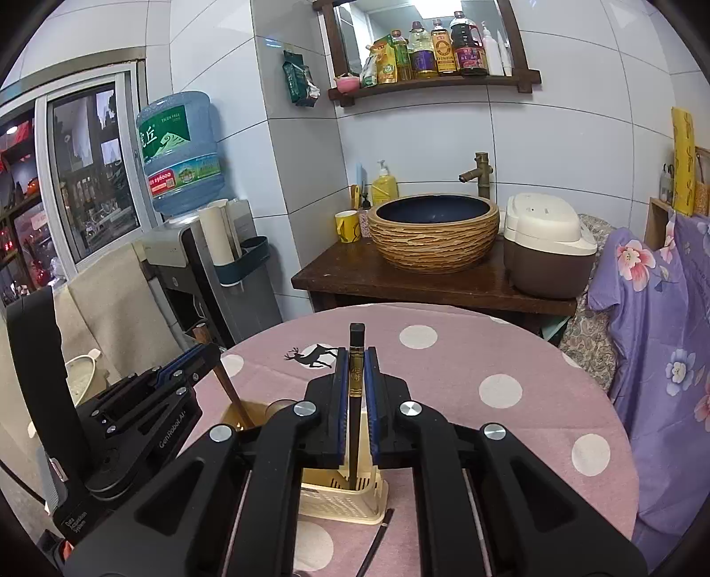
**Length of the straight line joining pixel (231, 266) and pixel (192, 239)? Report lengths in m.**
about 0.138 m

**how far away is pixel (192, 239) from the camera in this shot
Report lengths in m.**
about 0.646 m

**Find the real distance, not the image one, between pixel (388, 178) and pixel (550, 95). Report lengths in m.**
about 0.693 m

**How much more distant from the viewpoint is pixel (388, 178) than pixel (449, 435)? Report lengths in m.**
about 0.869 m

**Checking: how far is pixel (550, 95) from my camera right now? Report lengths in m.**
about 0.562 m

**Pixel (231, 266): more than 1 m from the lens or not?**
nope

